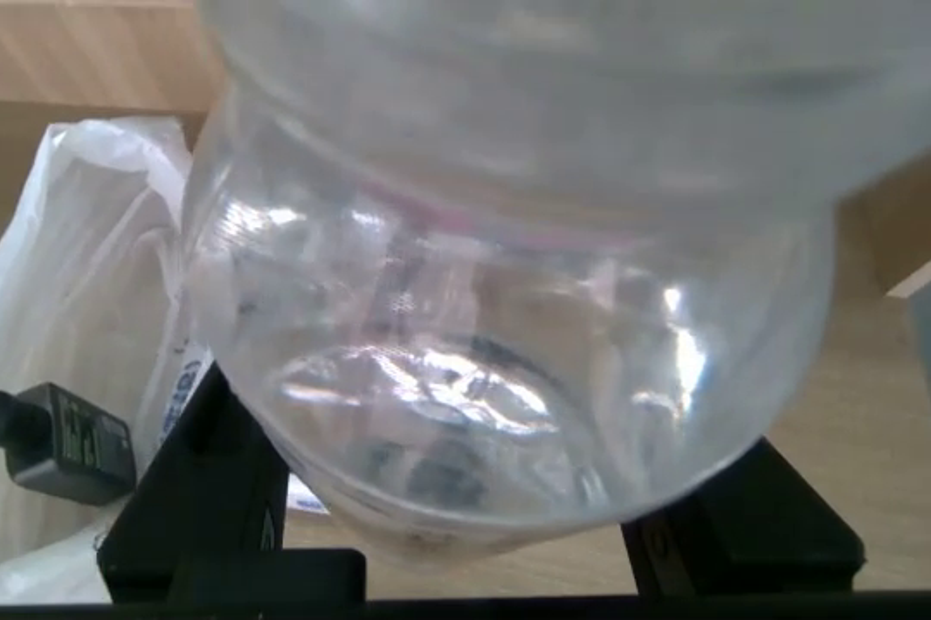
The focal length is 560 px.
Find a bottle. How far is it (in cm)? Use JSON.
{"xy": [62, 440], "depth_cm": 36.9}
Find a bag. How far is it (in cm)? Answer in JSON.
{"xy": [69, 321], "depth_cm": 48.7}
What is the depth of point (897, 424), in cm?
39.7
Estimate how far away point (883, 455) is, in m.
0.39
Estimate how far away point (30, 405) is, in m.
0.35
